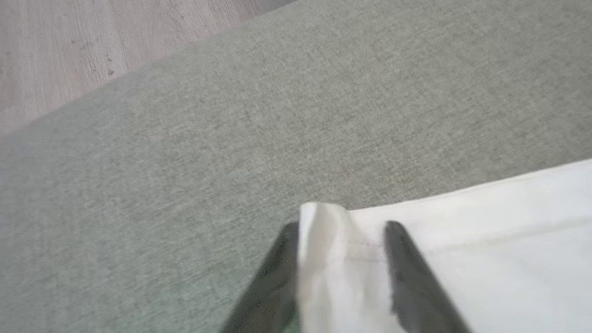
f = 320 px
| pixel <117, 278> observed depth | 10.5 centimeters |
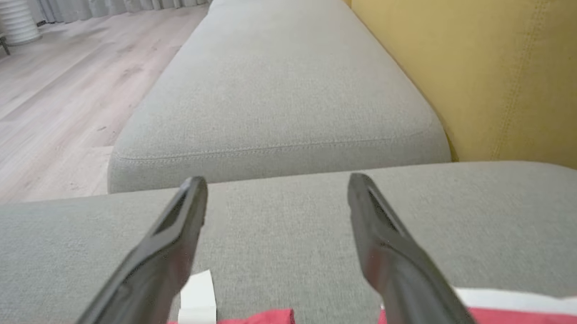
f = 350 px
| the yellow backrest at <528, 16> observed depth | 41.1 centimeters |
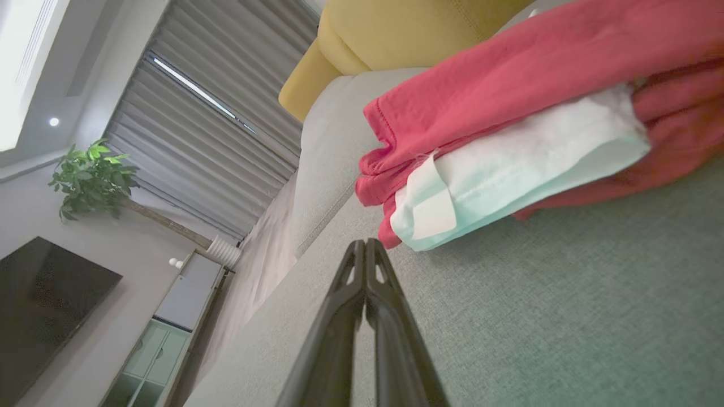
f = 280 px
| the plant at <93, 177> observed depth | 257.3 centimeters |
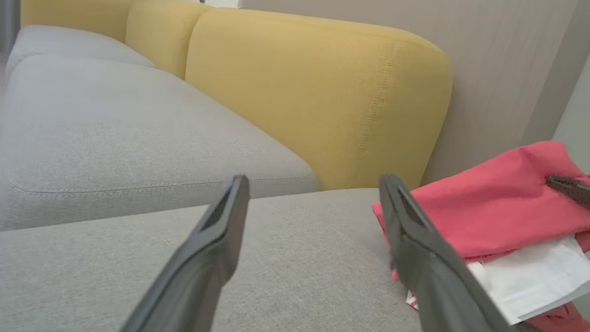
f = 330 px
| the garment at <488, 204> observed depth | 32.3 centimeters |
